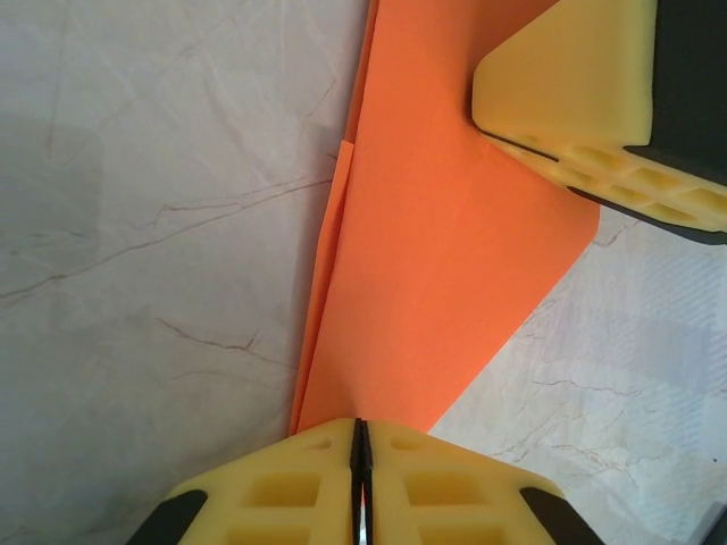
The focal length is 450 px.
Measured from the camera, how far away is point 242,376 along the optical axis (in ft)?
0.258

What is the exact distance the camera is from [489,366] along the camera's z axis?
127 mm

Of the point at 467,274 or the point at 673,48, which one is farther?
the point at 467,274

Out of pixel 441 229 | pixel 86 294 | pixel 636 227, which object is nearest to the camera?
pixel 86 294

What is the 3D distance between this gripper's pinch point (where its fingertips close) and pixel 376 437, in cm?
1.5

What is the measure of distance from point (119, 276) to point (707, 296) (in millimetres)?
314

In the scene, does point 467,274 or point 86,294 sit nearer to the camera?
point 86,294

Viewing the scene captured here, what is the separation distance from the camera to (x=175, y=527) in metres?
0.055

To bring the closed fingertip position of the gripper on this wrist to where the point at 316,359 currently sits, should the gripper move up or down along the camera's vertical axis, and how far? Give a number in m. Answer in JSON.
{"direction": "up", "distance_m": 0.018}

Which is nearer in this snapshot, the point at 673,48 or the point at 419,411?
the point at 673,48

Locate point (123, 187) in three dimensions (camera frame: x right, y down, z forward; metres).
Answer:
(-0.033, -0.012, 0.063)

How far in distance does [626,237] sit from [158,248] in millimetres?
176

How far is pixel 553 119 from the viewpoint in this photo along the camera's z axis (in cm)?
8.5

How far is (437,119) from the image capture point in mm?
98

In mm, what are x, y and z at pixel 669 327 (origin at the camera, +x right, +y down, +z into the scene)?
(159, 27, 225)

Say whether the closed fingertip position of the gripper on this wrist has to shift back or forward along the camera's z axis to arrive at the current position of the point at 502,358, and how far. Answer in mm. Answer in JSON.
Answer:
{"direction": "forward", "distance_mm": 38}

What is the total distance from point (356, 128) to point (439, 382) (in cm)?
6.5

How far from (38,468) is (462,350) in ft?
0.298

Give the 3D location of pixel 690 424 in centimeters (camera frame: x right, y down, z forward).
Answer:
(20.7, 9.3, 27.5)

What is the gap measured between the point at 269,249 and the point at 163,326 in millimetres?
22

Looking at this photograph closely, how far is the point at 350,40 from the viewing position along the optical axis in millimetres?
84

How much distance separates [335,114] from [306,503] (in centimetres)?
6.8

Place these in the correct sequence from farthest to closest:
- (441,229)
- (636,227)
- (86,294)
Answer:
(636,227) → (441,229) → (86,294)

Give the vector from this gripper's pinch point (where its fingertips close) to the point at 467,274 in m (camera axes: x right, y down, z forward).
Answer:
(0.027, -0.035, 0.019)

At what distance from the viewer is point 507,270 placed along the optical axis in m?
0.122

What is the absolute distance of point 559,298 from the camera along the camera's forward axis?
148 millimetres

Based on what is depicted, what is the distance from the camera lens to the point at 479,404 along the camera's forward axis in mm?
126
